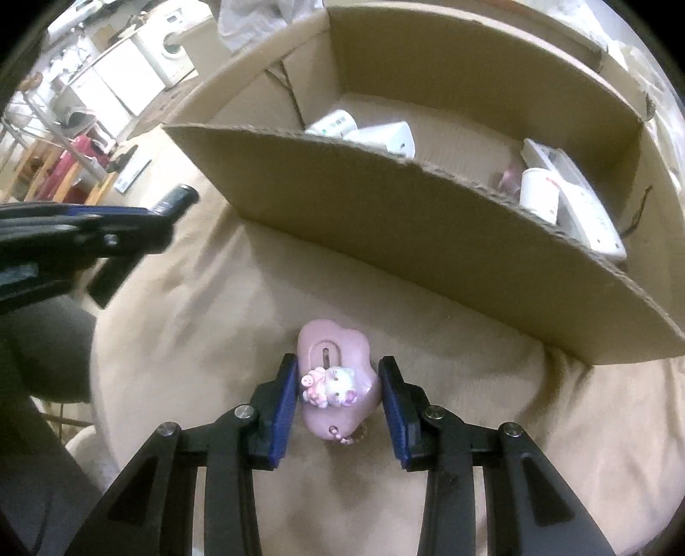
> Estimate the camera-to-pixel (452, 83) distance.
about 0.158 m
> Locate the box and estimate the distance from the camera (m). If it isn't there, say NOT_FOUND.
(428, 239), 0.099 m
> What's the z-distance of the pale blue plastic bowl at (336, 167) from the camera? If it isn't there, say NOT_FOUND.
NOT_FOUND
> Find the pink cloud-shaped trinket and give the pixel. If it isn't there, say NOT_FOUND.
(336, 377)
